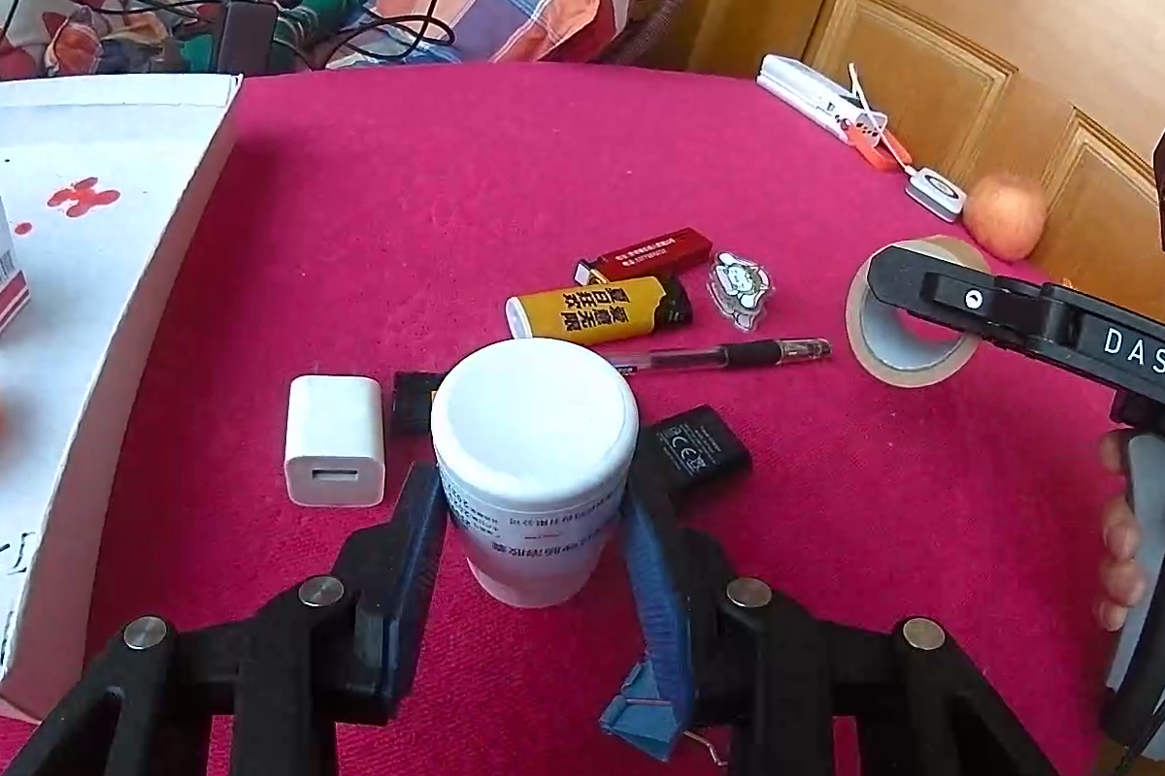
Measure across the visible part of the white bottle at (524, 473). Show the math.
True size ≈ 3.4 cm
Opposite edges: (443, 491), (635, 450)
Size in the image = √((635 - 443)² + (491 - 450)²) = 196 px
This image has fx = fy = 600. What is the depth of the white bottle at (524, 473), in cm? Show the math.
Depth = focal length · true size / size in the image = 600 · 3.4 / 196 = 10.4 cm
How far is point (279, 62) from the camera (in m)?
0.412
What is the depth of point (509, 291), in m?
0.246
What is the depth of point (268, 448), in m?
0.167
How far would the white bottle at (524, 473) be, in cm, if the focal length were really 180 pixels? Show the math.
Depth = focal length · true size / size in the image = 180 · 3.4 / 196 = 3.1 cm
